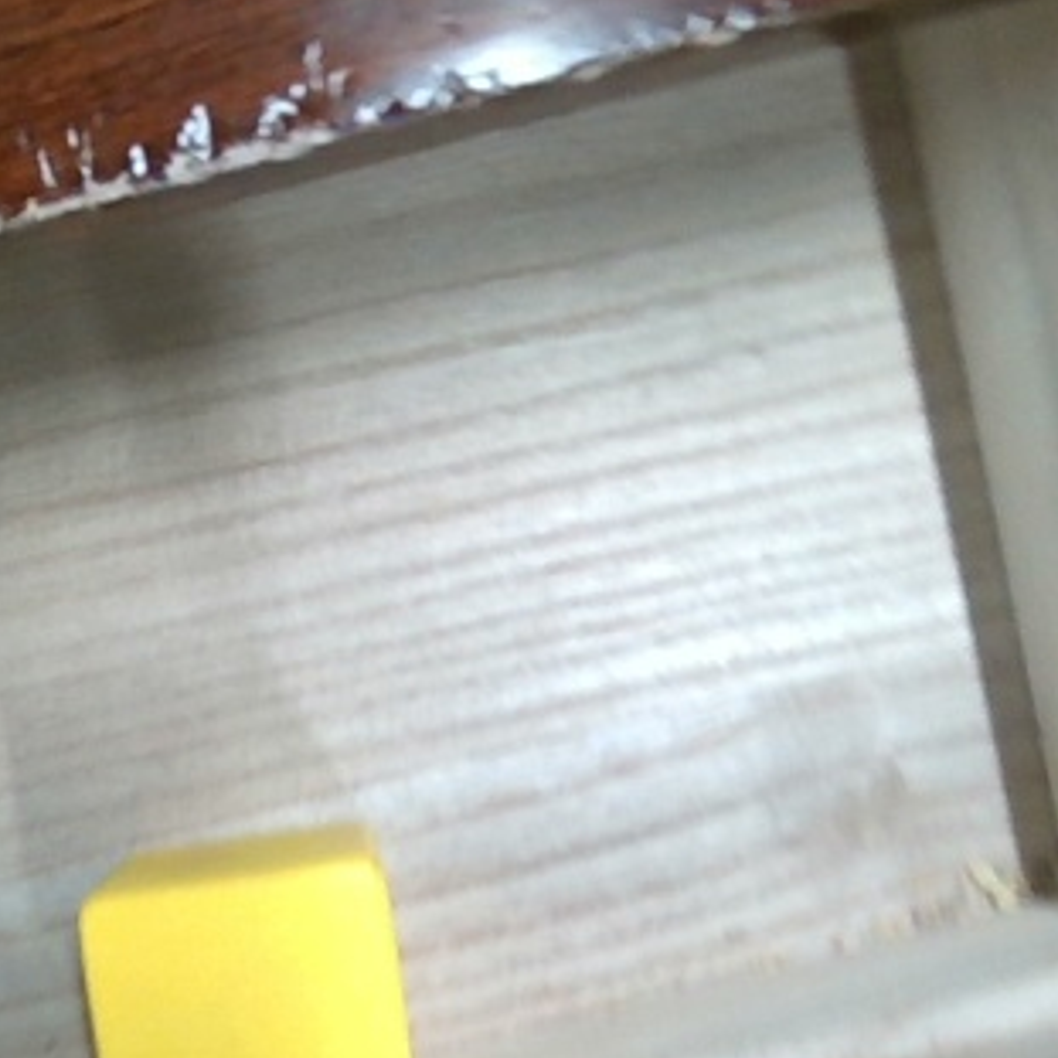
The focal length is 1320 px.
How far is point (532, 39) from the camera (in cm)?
16.6
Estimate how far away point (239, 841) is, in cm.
25.0
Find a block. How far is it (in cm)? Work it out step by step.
Location: (246, 1008)
Edge pixels: (88, 1037), (407, 986)
Span in pixels = √((407 − 88)² + (1037 − 986)²) = 323 px
True span ≈ 5.1 cm
Distance = focal length × true span / span in pixels = 1320 × 5.1 / 323 = 20.8 cm
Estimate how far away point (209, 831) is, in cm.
25.4
